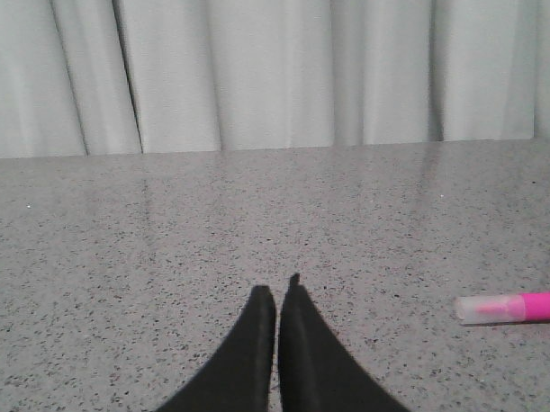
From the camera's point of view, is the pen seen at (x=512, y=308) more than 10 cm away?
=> Yes.
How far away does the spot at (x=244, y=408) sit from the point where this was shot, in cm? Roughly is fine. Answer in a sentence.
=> The spot at (x=244, y=408) lies at roughly 6 cm from the camera.
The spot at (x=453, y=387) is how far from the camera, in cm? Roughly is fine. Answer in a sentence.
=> Looking through the camera, the spot at (x=453, y=387) is about 22 cm away.
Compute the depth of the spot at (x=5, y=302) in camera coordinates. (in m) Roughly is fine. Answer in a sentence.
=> The spot at (x=5, y=302) sits 0.30 m from the camera.
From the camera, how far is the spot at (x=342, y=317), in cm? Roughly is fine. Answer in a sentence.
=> Seen from the camera, the spot at (x=342, y=317) lies at a depth of 27 cm.
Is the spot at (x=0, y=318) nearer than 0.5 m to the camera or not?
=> Yes.
